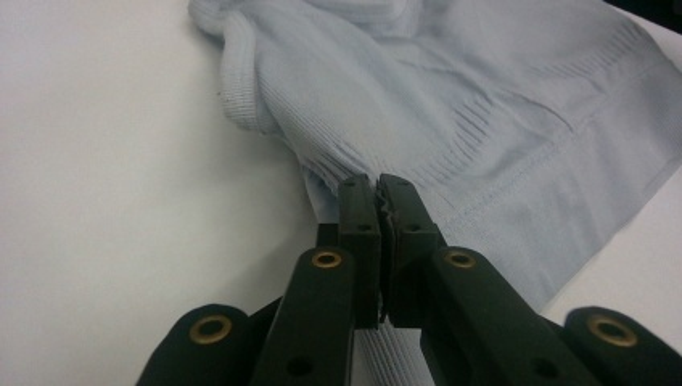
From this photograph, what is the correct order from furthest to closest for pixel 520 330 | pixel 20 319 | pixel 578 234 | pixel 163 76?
pixel 163 76 → pixel 578 234 → pixel 20 319 → pixel 520 330

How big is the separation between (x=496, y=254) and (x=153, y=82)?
21.7cm

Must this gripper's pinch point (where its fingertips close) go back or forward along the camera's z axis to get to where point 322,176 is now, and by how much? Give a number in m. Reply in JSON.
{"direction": "forward", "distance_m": 0.045}

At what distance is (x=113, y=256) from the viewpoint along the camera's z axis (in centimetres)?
14.6

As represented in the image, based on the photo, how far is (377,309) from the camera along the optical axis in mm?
82

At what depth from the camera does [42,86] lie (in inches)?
7.80

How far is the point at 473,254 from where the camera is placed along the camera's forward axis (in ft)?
0.25

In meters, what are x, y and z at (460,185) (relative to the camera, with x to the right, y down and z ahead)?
(0.064, -0.004, 0.186)

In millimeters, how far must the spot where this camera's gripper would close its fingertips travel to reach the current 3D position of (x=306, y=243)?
56

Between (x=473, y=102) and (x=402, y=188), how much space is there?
148 millimetres

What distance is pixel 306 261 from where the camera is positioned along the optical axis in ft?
0.24

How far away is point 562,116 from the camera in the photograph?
0.23m

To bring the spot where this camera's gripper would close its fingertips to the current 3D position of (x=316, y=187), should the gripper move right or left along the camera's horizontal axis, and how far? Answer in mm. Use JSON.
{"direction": "left", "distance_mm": 21}

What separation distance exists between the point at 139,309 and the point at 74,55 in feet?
0.59

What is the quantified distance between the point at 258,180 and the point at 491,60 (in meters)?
0.19

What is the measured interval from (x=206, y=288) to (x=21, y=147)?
124 millimetres

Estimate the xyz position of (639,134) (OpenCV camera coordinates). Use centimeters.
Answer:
(20.3, -4.1, 23.6)

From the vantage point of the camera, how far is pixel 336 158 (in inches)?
5.82

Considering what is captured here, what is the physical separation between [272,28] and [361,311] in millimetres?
169

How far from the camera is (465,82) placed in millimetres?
233

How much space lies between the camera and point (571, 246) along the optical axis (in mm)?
183

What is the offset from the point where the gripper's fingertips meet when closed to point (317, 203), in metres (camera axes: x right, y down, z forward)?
(-0.020, -0.003, 0.048)

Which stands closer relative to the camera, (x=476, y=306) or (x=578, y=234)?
(x=476, y=306)

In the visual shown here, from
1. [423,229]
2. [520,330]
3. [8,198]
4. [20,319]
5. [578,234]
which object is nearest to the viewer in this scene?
[520,330]

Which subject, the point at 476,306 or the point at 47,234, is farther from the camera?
the point at 47,234

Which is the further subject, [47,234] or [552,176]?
[552,176]

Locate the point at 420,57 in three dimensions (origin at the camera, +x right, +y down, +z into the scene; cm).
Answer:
(5.5, -9.4, 24.0)
